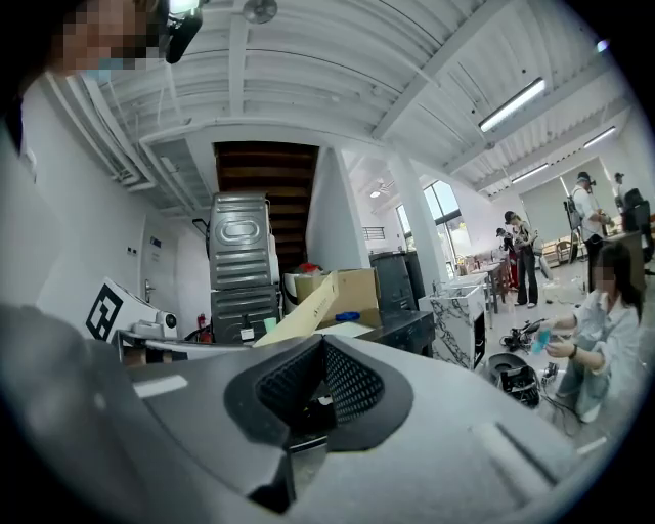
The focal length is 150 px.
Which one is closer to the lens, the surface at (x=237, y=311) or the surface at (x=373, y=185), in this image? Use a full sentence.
Between the surface at (x=237, y=311) and the surface at (x=373, y=185), the one more in the foreground is the surface at (x=237, y=311).
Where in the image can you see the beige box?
(x=299, y=312)
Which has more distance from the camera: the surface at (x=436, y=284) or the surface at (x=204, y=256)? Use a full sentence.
Of the surface at (x=204, y=256) and the surface at (x=436, y=284), the one with the larger depth is the surface at (x=204, y=256).
